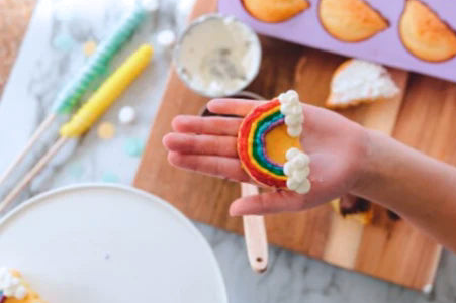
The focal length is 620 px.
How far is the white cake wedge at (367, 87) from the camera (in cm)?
81.2
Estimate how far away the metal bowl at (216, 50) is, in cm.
82.0
